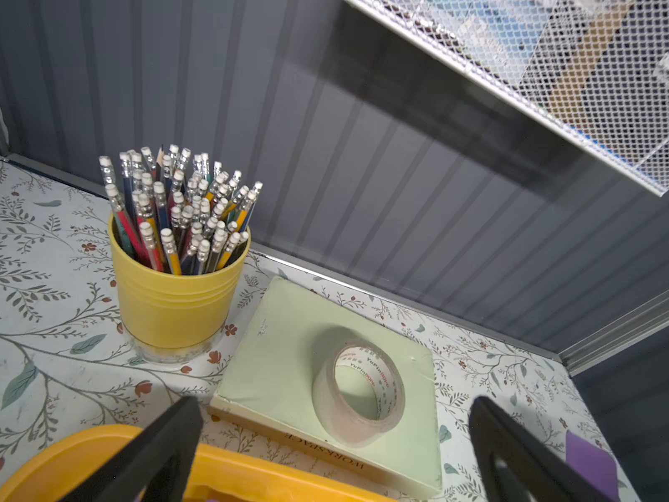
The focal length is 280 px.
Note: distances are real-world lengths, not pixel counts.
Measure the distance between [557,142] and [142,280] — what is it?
0.522m

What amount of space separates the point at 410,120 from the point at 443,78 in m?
0.058

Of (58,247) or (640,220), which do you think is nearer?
(58,247)

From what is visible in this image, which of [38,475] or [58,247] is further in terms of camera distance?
[58,247]

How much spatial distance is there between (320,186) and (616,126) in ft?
1.144

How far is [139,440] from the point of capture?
7.2cm

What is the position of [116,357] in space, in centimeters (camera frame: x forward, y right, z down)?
(30.4, -23.6, 10.7)

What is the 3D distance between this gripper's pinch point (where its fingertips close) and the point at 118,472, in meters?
0.058

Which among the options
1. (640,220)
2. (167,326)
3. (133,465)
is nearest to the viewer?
(133,465)

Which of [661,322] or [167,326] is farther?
[661,322]

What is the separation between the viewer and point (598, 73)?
0.267 m

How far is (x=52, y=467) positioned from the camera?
0.194m

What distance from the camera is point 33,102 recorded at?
399mm

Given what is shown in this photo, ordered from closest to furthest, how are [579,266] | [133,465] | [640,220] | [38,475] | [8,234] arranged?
[133,465] < [38,475] < [8,234] < [640,220] < [579,266]

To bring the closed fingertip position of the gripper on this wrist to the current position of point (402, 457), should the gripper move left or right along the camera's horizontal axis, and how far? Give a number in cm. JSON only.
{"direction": "right", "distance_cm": 7.7}

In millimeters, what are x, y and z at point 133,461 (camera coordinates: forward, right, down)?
(66, -47, 46)

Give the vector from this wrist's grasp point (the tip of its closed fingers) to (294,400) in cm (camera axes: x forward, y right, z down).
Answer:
(21.5, -4.4, 10.3)

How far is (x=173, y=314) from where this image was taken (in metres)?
0.251

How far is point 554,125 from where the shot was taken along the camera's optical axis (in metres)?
0.263

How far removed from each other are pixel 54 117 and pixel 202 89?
23.6cm

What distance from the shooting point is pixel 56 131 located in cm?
42.3

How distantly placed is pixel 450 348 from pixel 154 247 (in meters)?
0.502

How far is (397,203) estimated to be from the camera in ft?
1.540

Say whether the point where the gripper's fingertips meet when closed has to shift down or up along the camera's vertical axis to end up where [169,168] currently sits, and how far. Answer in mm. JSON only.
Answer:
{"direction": "up", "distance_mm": 114}

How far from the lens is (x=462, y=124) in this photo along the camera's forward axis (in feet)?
1.278

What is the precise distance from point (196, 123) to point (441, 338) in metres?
0.534

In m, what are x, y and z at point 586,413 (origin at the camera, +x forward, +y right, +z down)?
(0.562, 0.502, 0.301)
